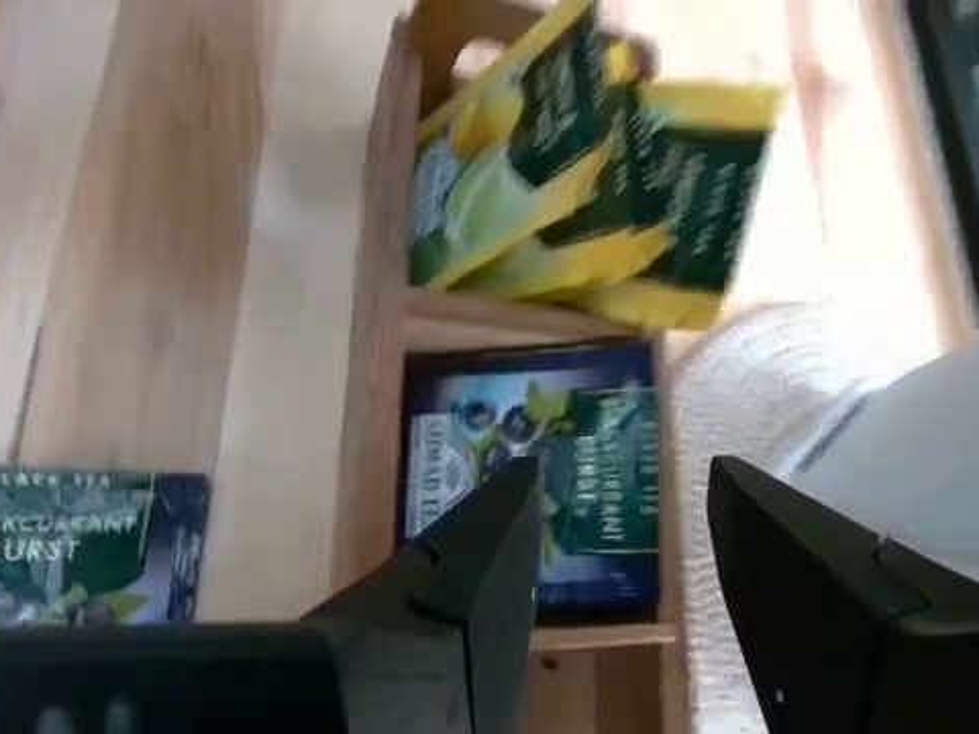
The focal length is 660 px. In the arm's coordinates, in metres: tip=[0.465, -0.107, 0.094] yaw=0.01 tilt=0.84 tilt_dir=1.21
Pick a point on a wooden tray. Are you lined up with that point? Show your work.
Wooden tray: at (608, 684)
Going straight down, the gripper lands at: (487, 551)
Error right in the picture ≈ 0.035 m
Error up in the picture ≈ -0.035 m
Picture right, in the arm's axes = (cos(yaw), sin(yaw)) = (cos(0.01), sin(0.01)) = (1.000, 0.010)
Picture up, in the arm's axes = (-sin(yaw), cos(yaw)) = (-0.010, 1.000)
Move = error right × picture right + error up × picture up = 0.035 × (1.000, 0.010) + (-0.035) × (-0.010, 1.000) = (0.035, -0.035) m
Goal = tip + move = (0.465, -0.107) + (0.035, -0.035) = (0.500, -0.142) m
Length of the move = √(0.035² + (-0.035)²) = 0.049 m
Lined up (within 0.02 m)? 0.049 ≥ 0.02, so no
